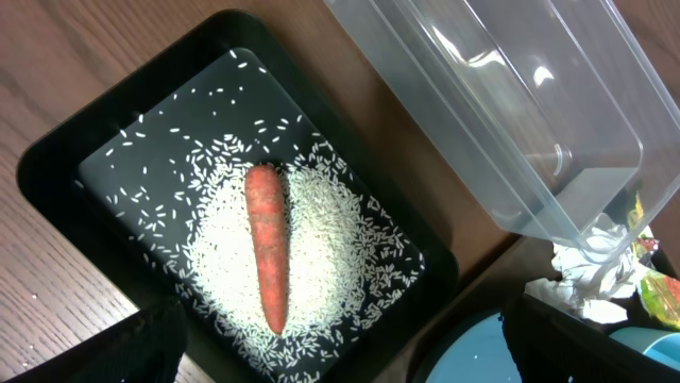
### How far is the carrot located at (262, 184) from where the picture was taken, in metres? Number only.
0.253

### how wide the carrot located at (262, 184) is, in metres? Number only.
0.024

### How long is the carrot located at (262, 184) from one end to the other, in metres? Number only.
0.131

